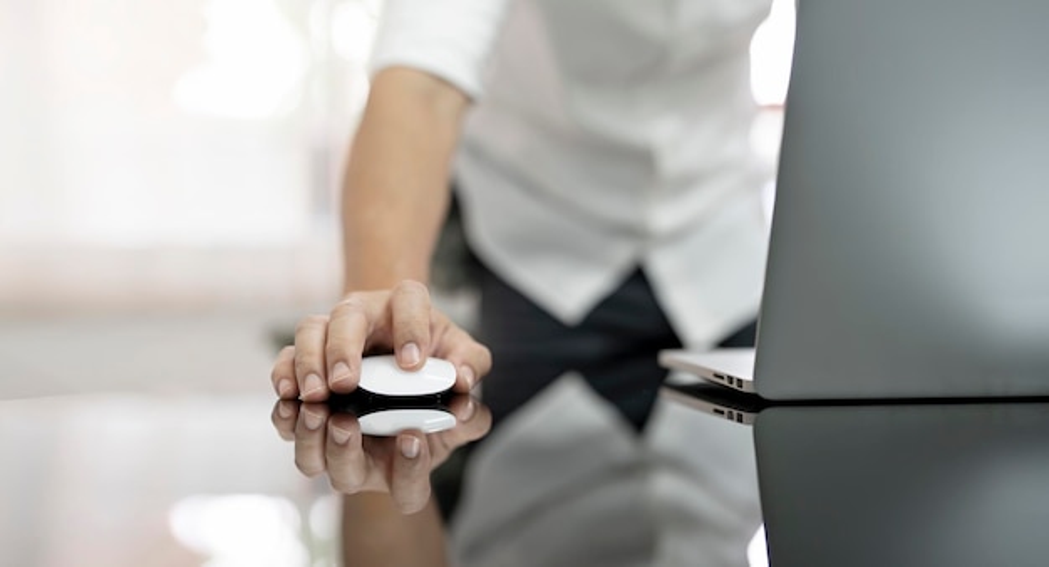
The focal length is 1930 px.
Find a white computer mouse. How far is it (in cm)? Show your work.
Position in the image: (404, 379)
Edge pixels: (361, 374), (454, 378)
Span in pixels = sqrt((454 - 361)**2 + (378 - 374)**2) = 93 px
Physical span ~ 5.3 cm
Depth = focal length * physical span / span in pixels = 1930 * 5.3 / 93 = 110.0 cm
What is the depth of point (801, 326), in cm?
101.3
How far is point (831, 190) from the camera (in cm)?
98.7
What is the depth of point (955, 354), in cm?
103.1
